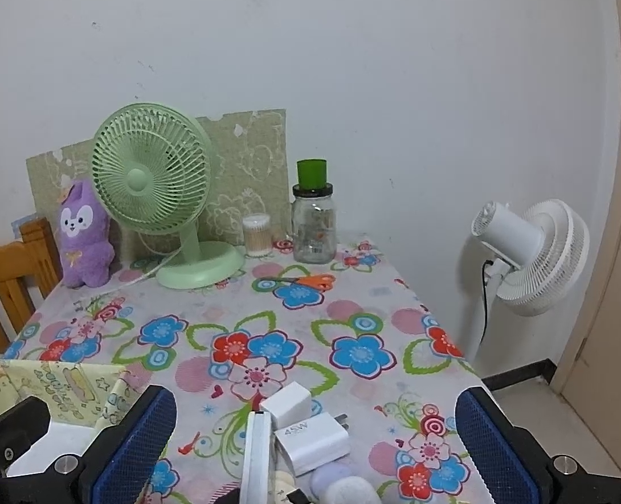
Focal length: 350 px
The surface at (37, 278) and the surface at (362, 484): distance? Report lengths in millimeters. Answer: Around 820mm, point to point.
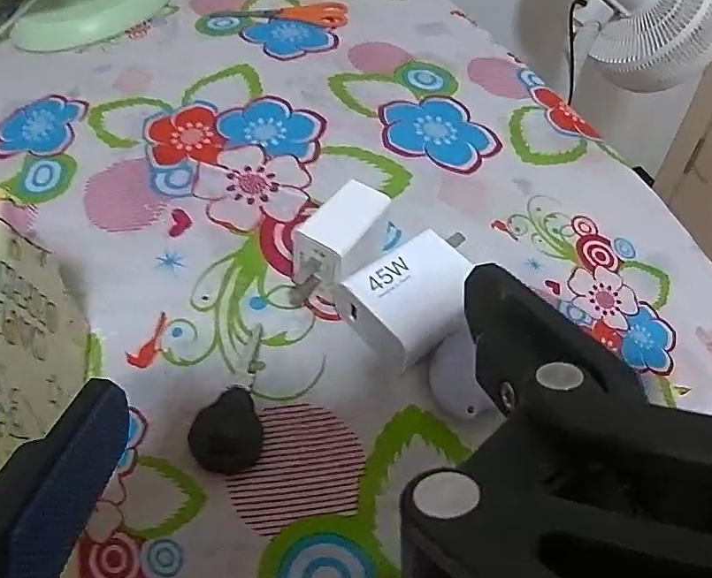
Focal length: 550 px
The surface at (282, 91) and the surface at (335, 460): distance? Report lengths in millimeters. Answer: Around 267mm, point to point.
